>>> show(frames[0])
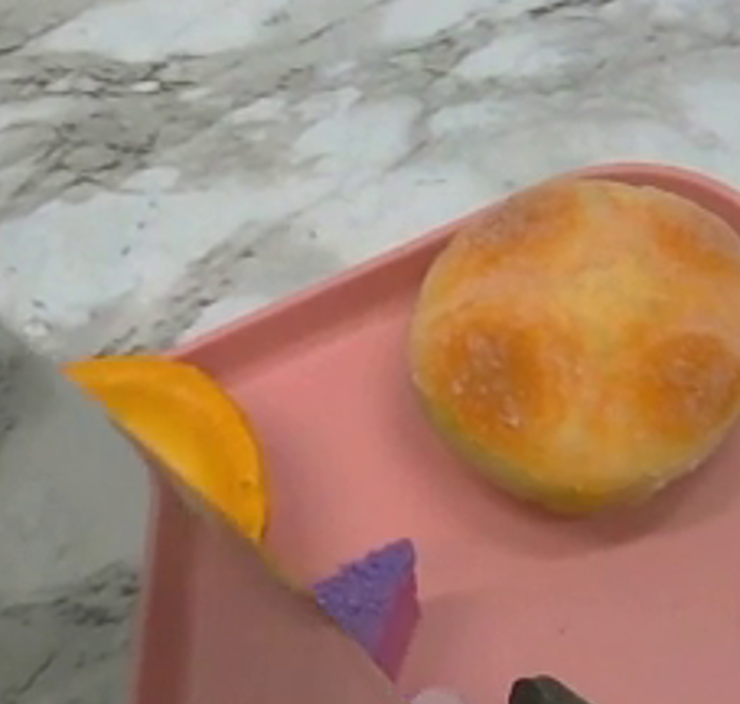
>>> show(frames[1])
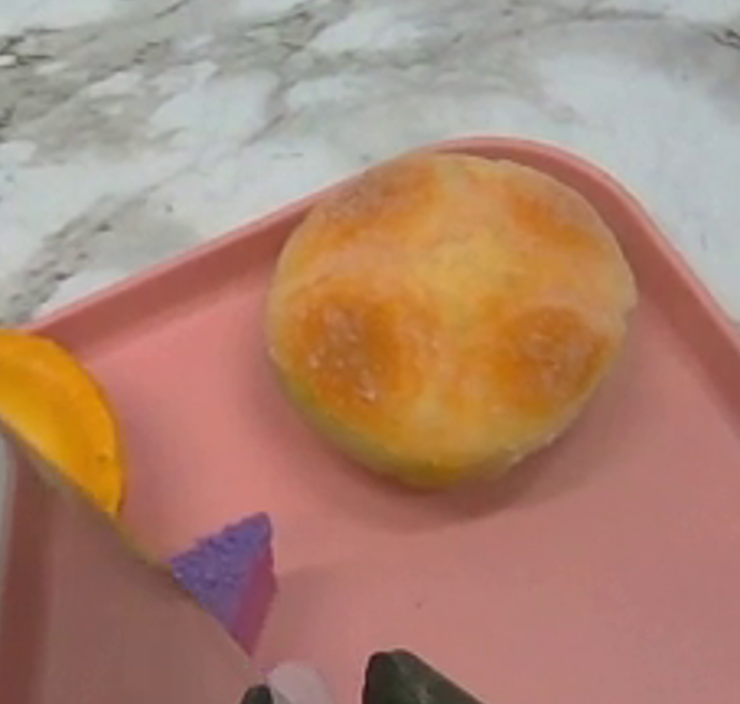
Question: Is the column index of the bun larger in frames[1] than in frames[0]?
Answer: no

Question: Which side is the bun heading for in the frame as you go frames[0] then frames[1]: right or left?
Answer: left

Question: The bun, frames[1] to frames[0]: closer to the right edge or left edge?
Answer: right edge

